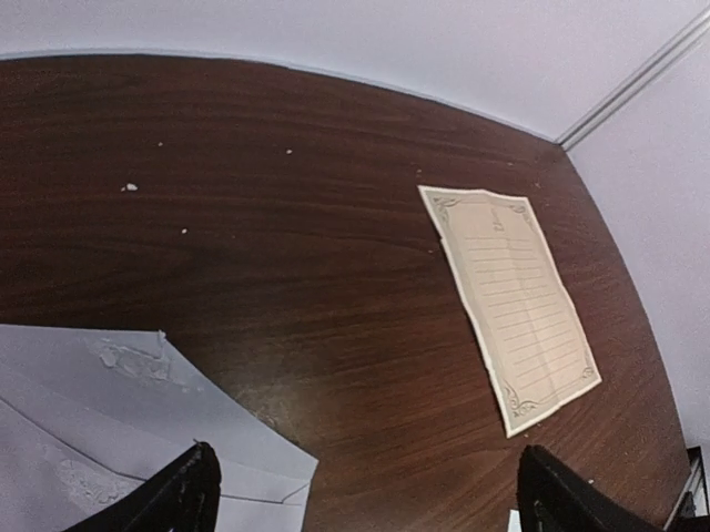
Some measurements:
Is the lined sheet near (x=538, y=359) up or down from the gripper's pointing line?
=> down
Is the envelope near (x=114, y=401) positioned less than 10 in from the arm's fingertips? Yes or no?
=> yes
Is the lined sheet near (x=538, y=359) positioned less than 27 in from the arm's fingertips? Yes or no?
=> yes
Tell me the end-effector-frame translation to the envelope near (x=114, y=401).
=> left by 5.4 in, down by 1.6 in, forward by 2.2 in
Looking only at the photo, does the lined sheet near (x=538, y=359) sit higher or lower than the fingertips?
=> higher
